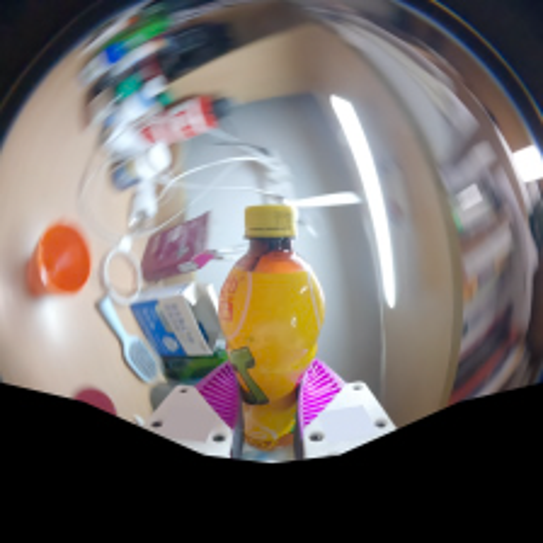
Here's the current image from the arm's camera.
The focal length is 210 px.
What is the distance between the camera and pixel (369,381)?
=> The distance between the lens and pixel (369,381) is 20 in.
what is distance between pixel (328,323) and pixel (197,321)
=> The estimated distance from pixel (197,321) to pixel (328,323) is 14 in.
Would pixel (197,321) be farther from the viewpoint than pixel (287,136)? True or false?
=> false
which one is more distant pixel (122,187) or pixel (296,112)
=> Of pixel (122,187) and pixel (296,112), the one farther from the camera is pixel (296,112).
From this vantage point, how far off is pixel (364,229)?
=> Seen from the camera, pixel (364,229) lies at a depth of 21 in.
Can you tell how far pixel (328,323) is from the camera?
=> The picture puts pixel (328,323) at a depth of 21 in.
